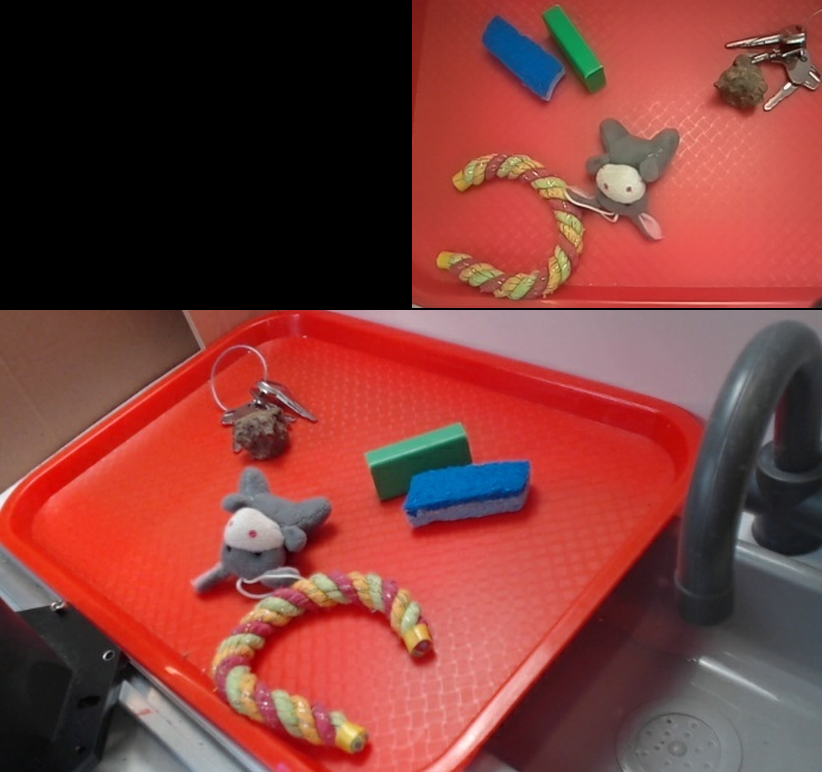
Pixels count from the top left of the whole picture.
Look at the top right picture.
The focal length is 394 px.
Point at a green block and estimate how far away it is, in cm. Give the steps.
Pixel: (573, 46)
Edge pixels: (549, 8), (602, 88)
Apparent size = √((602 - 549)² + (88 - 8)²) = 96 px
True size ≈ 6.8 cm
Distance = focal length × true size / apparent size = 394 × 6.8 / 96 = 27.9 cm
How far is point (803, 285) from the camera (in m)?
0.291
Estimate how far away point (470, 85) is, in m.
0.303
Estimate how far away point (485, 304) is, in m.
0.276
